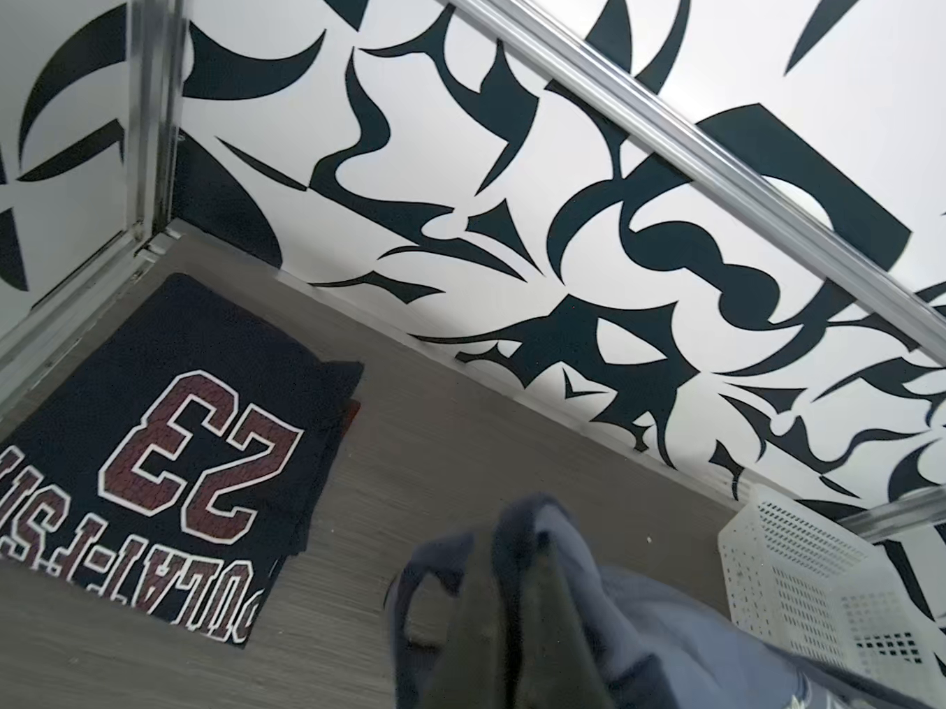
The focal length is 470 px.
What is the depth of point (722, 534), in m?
0.737
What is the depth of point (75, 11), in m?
0.349
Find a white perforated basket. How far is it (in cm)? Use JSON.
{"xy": [819, 598], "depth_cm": 79.1}
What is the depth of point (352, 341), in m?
0.601
